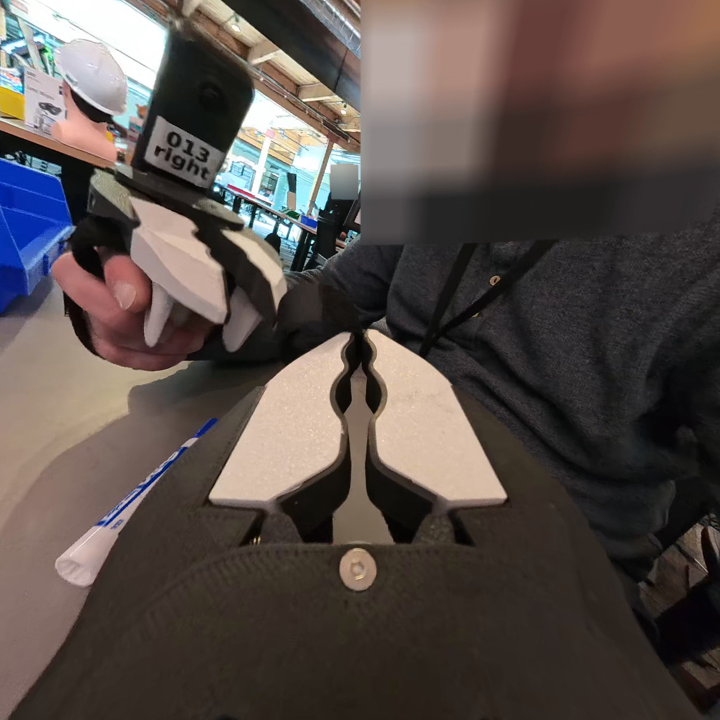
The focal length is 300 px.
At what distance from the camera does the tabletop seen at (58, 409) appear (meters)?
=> about 0.213 meters
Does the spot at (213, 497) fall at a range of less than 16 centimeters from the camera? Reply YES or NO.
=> YES
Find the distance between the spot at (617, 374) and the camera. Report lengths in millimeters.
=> about 253 millimeters
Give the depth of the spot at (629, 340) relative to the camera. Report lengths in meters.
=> about 0.246 meters
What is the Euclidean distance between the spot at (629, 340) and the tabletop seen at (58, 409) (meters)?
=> about 0.437 meters
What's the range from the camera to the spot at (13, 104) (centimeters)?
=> about 133.9 centimeters
